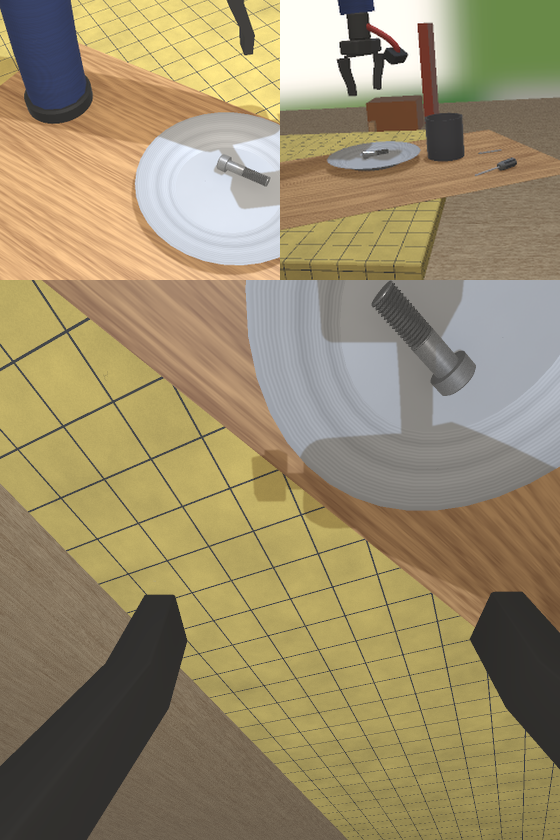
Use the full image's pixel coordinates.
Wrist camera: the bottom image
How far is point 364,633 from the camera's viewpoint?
321 mm

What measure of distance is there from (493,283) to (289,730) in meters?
0.44

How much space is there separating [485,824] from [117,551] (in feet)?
2.58

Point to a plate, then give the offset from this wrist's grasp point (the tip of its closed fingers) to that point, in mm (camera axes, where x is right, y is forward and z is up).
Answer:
(389, 397), offset (45, 91, 104)

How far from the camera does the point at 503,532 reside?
250 mm

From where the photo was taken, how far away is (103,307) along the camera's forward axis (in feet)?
0.57

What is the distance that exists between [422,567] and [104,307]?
25.2cm

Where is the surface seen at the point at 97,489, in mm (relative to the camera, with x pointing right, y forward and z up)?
(-120, 235, 46)

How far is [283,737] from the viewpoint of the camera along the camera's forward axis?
446mm

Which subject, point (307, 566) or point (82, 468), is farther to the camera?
point (307, 566)

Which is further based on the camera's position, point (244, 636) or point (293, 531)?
point (244, 636)

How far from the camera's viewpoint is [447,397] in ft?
0.63

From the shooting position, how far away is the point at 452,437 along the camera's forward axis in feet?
0.67

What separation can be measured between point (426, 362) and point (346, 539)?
0.12 m

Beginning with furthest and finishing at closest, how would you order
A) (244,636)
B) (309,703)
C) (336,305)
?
1. (309,703)
2. (244,636)
3. (336,305)

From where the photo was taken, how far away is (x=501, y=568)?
27.1 cm

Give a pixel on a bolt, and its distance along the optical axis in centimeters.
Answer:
(424, 341), 16.3 centimeters

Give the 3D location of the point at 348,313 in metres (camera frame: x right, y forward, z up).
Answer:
(0.033, 0.169, 0.117)

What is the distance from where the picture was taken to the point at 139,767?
209.1 cm
